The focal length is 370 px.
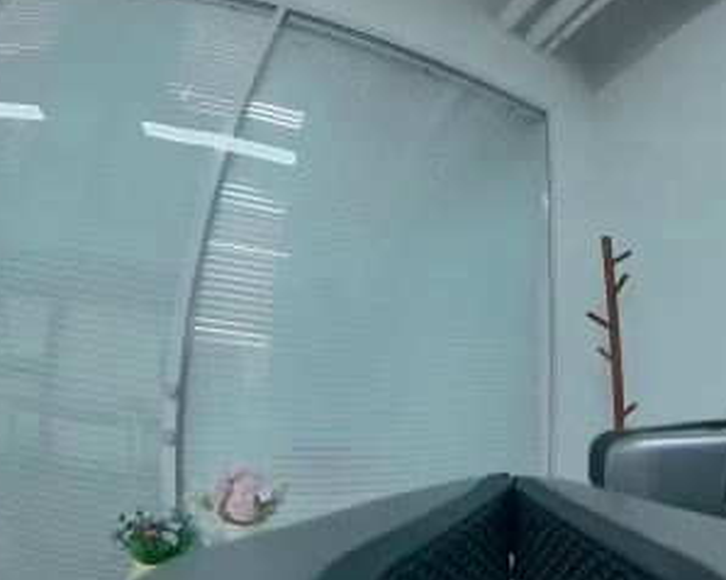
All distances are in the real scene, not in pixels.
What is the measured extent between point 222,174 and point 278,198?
167mm

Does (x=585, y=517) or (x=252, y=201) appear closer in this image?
(x=585, y=517)

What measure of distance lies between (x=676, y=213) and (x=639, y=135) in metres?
0.429

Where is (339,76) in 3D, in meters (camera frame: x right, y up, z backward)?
(-0.113, 0.698, -1.176)

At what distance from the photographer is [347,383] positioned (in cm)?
99.2

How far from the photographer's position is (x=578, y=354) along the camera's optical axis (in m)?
1.136

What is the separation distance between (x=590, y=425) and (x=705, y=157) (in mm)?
1064

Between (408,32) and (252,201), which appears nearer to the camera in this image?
(252,201)

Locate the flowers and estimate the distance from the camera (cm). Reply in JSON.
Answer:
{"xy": [237, 498], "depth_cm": 58.5}

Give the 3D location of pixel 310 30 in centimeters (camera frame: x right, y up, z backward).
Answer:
(-23.7, 88.2, -118.9)

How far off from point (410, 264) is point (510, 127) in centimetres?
72.7

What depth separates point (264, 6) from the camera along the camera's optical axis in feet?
3.755

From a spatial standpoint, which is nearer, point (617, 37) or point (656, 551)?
point (656, 551)

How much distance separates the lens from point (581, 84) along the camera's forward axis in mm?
1438

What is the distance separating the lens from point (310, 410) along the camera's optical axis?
96.3 cm

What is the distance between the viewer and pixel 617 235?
1.180 metres

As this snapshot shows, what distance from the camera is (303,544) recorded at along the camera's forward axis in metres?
0.075

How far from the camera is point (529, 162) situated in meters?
1.277
